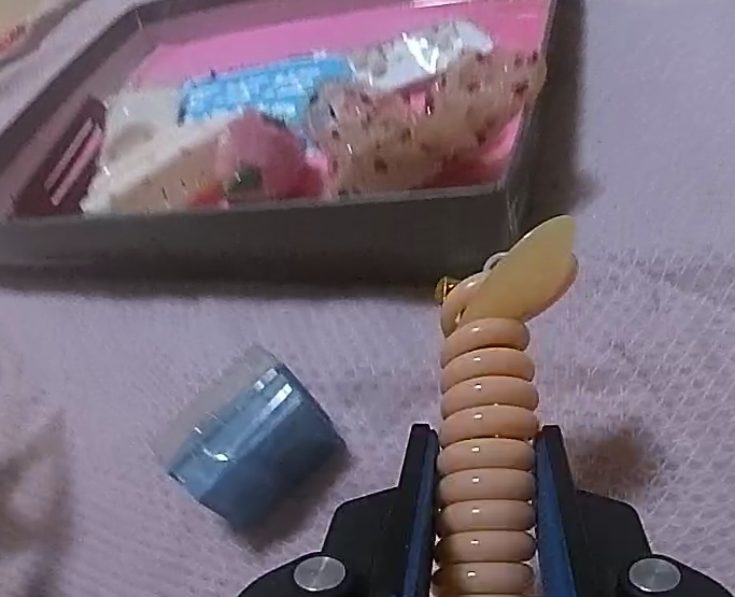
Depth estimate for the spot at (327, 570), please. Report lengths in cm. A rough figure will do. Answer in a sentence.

Along the camera's viewing axis, the spot at (327, 570) is 8 centimetres out.

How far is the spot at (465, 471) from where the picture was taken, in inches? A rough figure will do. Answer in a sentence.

In camera coordinates, the spot at (465, 471) has a depth of 4 inches.

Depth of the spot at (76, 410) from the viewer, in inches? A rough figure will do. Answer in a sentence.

The depth of the spot at (76, 410) is 9 inches.

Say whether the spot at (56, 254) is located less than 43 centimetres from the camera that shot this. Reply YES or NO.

YES

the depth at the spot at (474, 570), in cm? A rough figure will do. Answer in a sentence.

The distance between the lens and the spot at (474, 570) is 10 centimetres.

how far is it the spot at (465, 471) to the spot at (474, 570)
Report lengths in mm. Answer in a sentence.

From the spot at (465, 471) to the spot at (474, 570) it is 17 millimetres.

